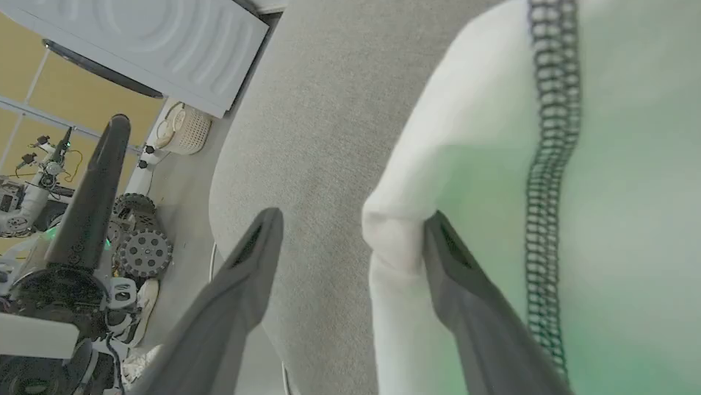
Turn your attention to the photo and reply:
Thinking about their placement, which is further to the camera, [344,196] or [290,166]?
[290,166]

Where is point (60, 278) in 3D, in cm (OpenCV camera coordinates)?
(-16.0, 4.5, 20.0)

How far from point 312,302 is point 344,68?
171 millimetres

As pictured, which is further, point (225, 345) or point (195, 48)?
point (195, 48)

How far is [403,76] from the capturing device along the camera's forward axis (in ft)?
0.721

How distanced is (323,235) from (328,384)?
0.275 ft

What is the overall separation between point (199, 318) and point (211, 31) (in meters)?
1.300

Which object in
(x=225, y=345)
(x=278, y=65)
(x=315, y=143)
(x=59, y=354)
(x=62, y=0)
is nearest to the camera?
(x=225, y=345)

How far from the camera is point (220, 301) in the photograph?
0.260 ft

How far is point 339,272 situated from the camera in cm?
22.0

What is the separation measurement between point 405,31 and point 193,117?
1375 millimetres

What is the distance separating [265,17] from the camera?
130.1 cm

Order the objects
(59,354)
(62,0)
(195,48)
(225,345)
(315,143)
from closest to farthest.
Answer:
(225,345), (59,354), (315,143), (62,0), (195,48)

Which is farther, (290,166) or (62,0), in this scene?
(62,0)

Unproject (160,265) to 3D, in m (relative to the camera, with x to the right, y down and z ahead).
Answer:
(-0.686, 0.247, 1.326)

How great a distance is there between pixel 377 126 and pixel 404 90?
0.028 m

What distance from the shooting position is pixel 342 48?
287mm

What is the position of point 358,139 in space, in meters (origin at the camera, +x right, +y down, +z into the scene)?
(0.005, -0.038, 0.235)

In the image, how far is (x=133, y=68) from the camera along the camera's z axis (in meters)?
1.051

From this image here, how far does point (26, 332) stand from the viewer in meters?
0.183

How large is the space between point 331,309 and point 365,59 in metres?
0.170

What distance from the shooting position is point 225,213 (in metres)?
0.364

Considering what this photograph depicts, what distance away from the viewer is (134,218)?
1436 millimetres
